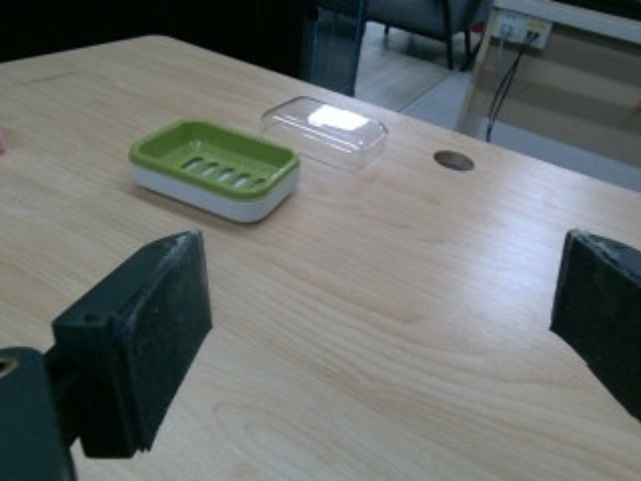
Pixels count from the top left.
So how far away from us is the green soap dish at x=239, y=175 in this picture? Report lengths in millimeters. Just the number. 396
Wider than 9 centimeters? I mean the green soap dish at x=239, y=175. yes
